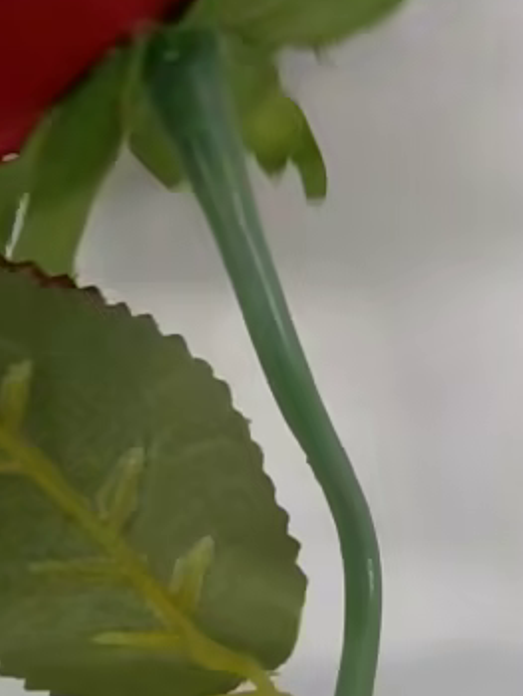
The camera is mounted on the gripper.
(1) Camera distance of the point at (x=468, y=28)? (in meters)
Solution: 0.123
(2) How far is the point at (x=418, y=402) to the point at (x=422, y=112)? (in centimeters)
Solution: 5.0
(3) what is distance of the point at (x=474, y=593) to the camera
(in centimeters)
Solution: 14.8
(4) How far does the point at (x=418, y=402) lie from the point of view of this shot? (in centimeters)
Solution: 13.9
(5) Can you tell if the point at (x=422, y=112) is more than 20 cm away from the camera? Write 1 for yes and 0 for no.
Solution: 0
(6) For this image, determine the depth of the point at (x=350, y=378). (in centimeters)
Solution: 14.0
